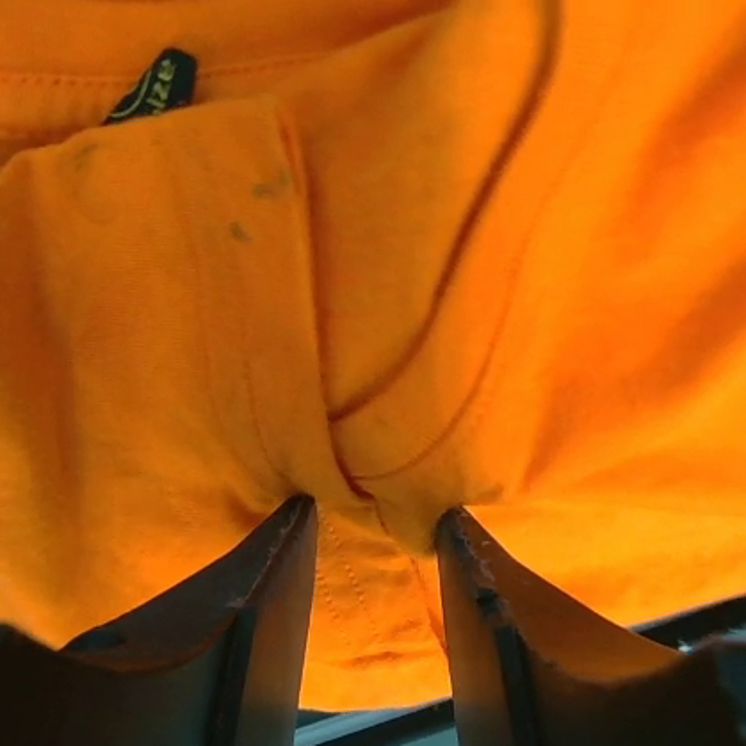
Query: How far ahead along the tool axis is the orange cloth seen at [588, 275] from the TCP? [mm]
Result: 28 mm
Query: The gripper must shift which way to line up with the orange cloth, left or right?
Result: right
